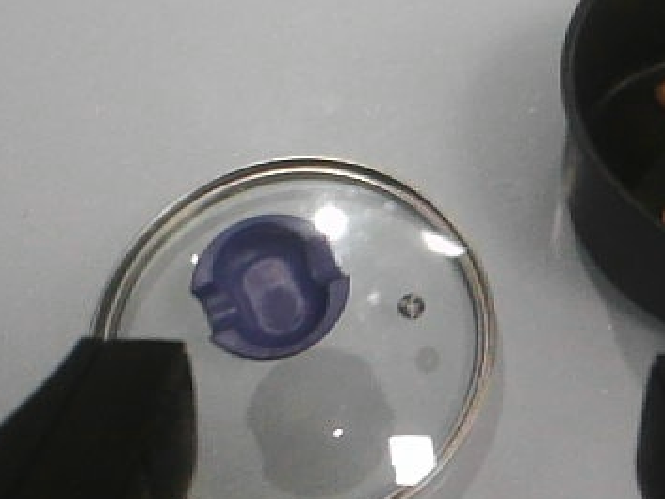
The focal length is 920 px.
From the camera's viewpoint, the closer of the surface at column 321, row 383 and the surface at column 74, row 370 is the surface at column 74, row 370.
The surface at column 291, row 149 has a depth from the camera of 17.7 inches.
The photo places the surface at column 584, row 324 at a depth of 15.2 inches.
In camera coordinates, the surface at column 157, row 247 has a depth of 17.1 inches.
